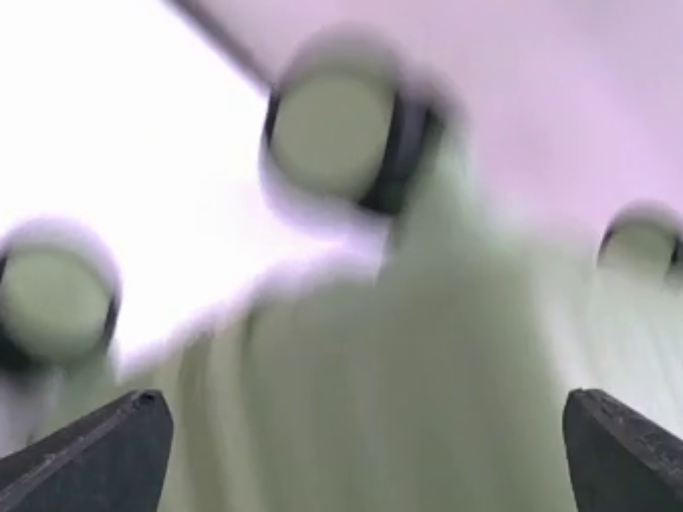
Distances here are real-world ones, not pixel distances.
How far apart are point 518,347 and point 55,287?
20.0cm

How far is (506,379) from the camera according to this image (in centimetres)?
21.0

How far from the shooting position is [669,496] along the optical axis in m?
0.09

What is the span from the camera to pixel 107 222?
1.361ft

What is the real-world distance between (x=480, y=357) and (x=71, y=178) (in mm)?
267

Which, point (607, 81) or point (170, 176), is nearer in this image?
point (170, 176)

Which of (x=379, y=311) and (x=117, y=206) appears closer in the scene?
(x=379, y=311)

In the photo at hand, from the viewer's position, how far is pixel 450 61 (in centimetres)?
58.6

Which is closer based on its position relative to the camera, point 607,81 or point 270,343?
point 270,343

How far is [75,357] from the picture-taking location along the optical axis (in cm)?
33.1

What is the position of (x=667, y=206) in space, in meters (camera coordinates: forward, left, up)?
(0.691, -0.292, 0.044)

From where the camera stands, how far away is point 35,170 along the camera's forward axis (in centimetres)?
39.1

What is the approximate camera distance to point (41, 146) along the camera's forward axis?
0.40 metres

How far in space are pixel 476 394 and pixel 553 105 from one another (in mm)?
447

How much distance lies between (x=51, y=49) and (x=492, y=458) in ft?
1.10

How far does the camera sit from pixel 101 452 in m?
0.12

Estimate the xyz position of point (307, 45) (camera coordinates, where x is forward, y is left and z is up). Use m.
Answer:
(0.581, 0.024, 0.150)

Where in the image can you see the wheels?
(339, 138)
